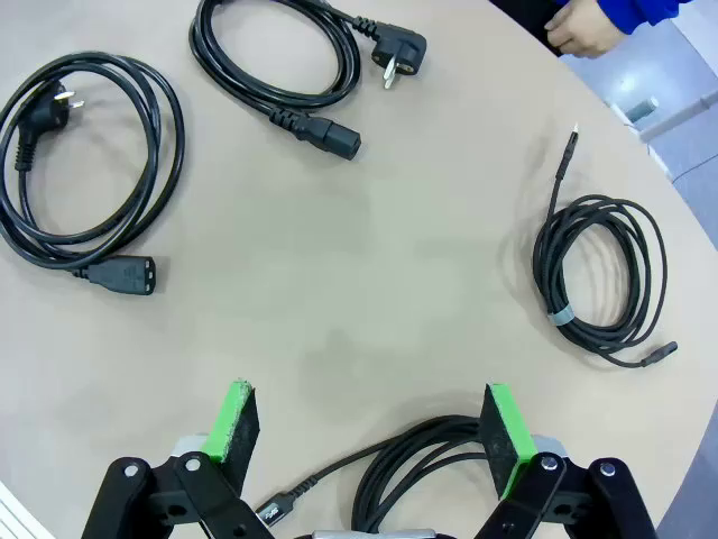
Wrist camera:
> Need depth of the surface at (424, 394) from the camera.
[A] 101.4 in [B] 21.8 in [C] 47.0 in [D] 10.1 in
D
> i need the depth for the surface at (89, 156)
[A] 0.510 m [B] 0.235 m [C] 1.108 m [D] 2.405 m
B
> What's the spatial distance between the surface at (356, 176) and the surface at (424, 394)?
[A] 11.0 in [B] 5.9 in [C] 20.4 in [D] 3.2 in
B
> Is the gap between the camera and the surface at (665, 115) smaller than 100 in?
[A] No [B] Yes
B
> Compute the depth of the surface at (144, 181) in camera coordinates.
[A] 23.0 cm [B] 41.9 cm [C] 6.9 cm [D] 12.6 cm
A
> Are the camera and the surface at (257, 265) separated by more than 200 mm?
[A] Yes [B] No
A
